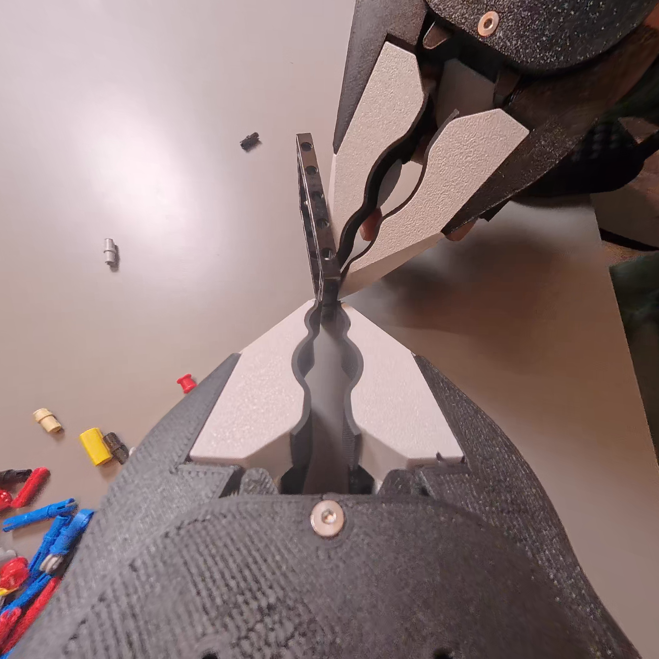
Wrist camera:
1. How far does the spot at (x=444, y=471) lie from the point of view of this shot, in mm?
Close to 62 mm.
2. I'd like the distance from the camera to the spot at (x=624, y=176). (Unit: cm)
It's roughly 24.7 cm from the lens.
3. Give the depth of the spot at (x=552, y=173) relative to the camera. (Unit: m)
0.225 m.
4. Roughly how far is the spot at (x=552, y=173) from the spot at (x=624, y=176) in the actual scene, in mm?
The distance is about 85 mm.
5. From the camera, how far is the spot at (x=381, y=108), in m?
Roughly 0.110 m.
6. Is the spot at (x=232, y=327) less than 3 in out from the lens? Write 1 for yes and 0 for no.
0
